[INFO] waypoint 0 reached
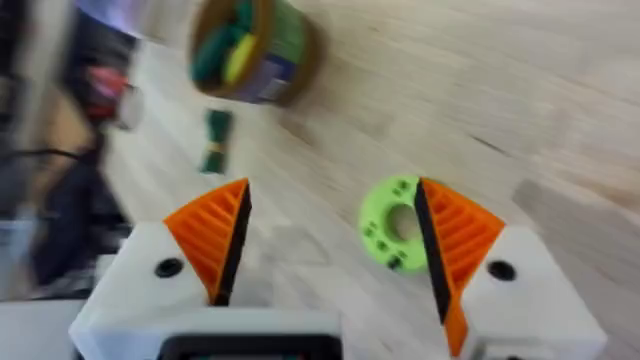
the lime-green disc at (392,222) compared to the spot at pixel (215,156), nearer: lime-green disc at (392,222)
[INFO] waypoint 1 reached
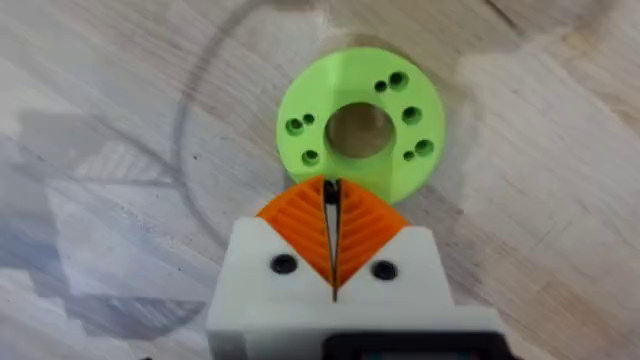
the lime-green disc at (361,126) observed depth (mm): 207
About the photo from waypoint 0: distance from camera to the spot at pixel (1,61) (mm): 2566
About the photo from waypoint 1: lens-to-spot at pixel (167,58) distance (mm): 202
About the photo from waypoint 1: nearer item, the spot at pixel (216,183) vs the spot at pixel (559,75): spot at pixel (559,75)
